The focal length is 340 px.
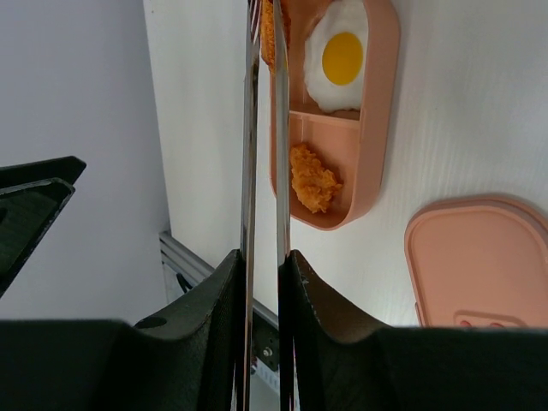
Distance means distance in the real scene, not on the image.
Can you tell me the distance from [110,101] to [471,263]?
0.63m

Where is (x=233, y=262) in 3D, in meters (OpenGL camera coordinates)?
(-0.015, -0.020, -0.122)

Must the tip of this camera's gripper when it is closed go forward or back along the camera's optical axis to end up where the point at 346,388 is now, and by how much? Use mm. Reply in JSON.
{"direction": "back", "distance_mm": 93}

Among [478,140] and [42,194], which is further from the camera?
[478,140]

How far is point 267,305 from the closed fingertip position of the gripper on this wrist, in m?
0.35

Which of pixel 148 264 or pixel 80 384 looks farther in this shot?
pixel 148 264

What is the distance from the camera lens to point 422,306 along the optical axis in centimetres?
27.4

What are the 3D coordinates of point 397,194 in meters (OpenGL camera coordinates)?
(0.102, 0.011, -0.276)

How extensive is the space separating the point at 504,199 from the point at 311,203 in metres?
0.15

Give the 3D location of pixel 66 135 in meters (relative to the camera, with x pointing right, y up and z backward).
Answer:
(-0.365, 0.128, -0.585)

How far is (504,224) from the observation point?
0.21m

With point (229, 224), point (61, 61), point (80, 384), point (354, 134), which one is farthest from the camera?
point (61, 61)

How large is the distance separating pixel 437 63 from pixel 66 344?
0.859 feet

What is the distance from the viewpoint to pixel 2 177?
9.40 inches

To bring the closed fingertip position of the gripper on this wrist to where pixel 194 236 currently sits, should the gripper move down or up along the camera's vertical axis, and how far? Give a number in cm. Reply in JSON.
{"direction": "down", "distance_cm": 3.1}

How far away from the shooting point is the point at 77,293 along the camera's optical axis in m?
0.67

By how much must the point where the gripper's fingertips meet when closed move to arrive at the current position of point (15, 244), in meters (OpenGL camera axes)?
(-0.143, 0.000, -0.040)

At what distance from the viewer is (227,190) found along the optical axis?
481mm

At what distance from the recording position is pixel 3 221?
18.4cm

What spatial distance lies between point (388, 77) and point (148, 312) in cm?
74.7

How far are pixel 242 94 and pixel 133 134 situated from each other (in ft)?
1.16

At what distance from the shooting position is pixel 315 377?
0.07 m

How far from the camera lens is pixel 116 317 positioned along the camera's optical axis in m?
0.74

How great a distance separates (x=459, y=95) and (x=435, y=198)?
0.07m

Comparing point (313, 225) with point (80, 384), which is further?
point (313, 225)

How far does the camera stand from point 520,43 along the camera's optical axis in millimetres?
192

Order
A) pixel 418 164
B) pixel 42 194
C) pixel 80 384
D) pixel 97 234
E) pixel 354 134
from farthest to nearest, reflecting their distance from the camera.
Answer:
pixel 97 234
pixel 354 134
pixel 418 164
pixel 42 194
pixel 80 384
